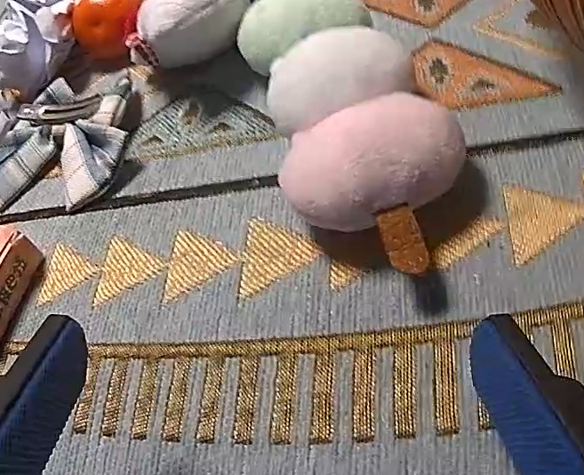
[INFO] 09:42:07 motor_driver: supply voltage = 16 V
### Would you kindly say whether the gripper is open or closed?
The gripper is open.

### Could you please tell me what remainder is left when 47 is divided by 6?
The remainder is 5.

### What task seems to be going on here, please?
Probably reaching to pick up an object

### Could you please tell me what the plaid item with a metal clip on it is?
A hair bow

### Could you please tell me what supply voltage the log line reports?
16 V

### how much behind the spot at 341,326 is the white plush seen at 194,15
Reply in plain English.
The difference in camera distance, the white plush seen at 194,15 minus the spot at 341,326, is 0.039 metres.

